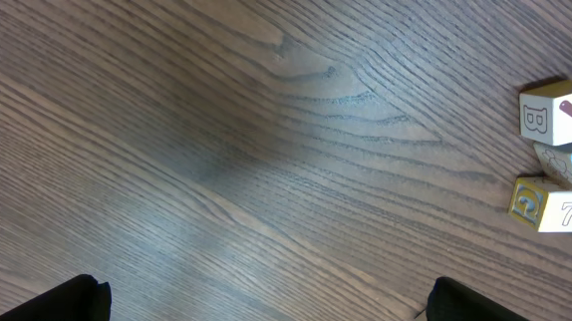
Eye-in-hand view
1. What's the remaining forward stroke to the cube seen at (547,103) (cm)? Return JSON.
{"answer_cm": 12.3}
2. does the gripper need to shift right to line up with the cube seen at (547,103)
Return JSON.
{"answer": true}
